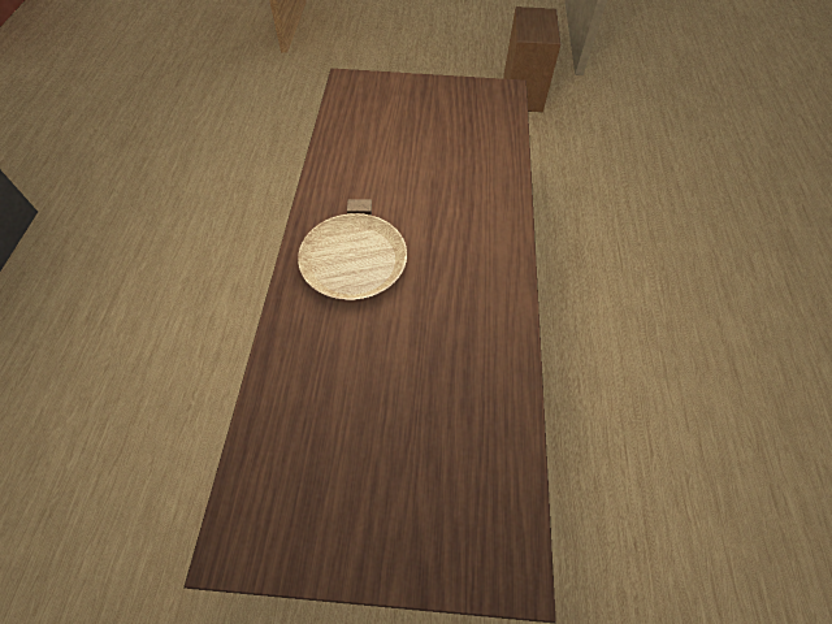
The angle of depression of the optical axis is 58 deg.
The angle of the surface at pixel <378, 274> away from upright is 89 deg.
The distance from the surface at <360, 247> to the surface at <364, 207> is 10.7 cm.
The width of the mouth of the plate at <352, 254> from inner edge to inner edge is 21.7 cm.
